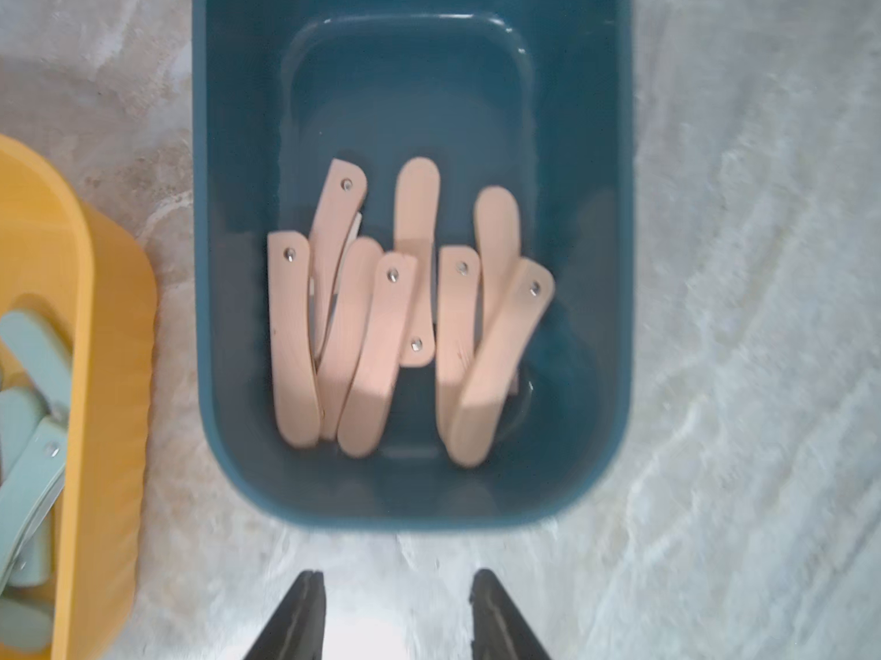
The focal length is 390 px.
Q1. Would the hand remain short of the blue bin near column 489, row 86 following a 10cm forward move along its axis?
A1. Yes

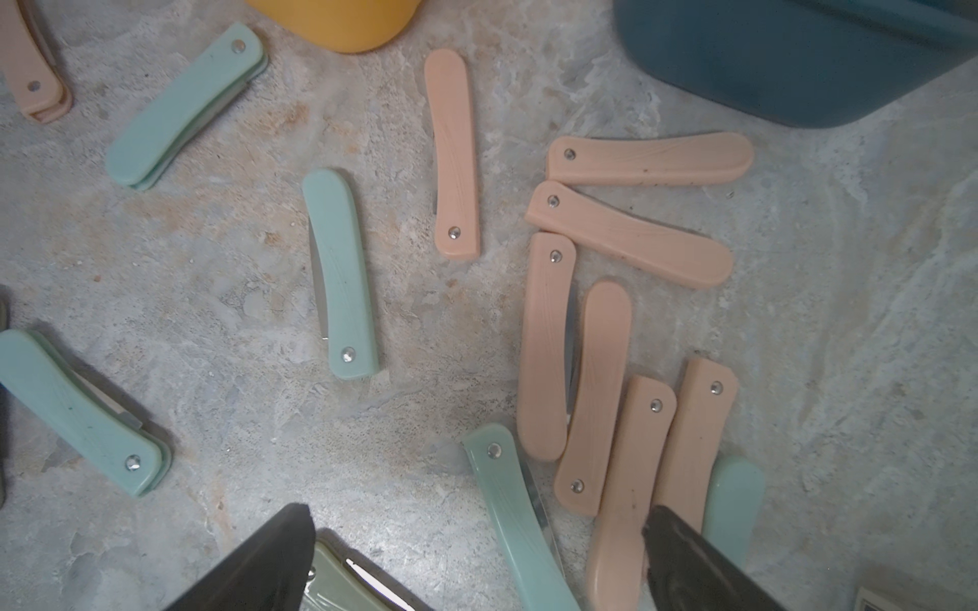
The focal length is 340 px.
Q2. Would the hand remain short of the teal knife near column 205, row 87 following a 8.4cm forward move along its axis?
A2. Yes

